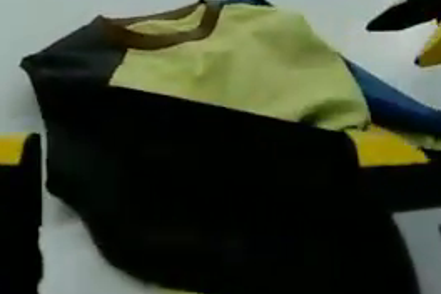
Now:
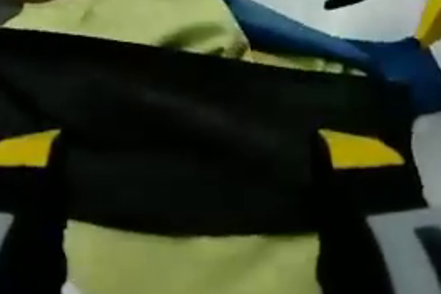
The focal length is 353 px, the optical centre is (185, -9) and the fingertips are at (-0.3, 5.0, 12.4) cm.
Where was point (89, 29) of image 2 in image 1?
[210, 93]
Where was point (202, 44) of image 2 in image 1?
[335, 120]
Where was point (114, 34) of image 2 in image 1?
[248, 104]
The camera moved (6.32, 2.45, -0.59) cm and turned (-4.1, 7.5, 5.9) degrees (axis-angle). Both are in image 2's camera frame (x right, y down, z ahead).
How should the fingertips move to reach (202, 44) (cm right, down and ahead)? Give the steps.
In image 1: (335, 120)
Lens distortion: too large to triangulate
Depth by eye: about 21.5 cm
Right of the camera = (x - centre x) * depth / focal length = (202 - 185) * 21.5 / 353 = 1.0 cm
Down from the camera = (y - centre y) * depth / focal length = (44 - (-9)) * 21.5 / 353 = 3.2 cm
From the fingertips = (right, down, depth) - fingertips = (1.0, 3.2, 21.5) - (-0.3, 5.0, 12.4) = (1.3, -1.8, 9.1) cm
Between the fingers? no
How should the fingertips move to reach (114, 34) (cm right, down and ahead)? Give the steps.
In image 1: (248, 104)
Lens distortion: small
With the camera's turn undone = (248, 104) rotated by (4.1, -7.5, -5.9) degrees = (210, 71)
Shift in x = 210 - 114 = 96 px
Pixels from centre = 210 - 185 = 25 px
Depth = (focal length * move right - pixels from centre * move ahead) / shift = (353 * 6.32 - 25 * (-0.59)) / 96 = (2230.96 - (-14.75)) / 96 = 2245.71 / 96 = 23.4 cm
Right of the camera = (x - centre x) * depth / focal length = (114 - 185) * 23.4 / 353 = -4.7 cm
Down from the camera = (y - centre y) * depth / focal length = (34 - (-9)) * 23.4 / 353 = 2.9 cm
From the fingertips = (right, down, depth) - fingertips = (-4.7, 2.9, 23.4) - (-0.3, 5.0, 12.4) = (-4.4, -2.1, 11.0) cm
Between the fingers? no
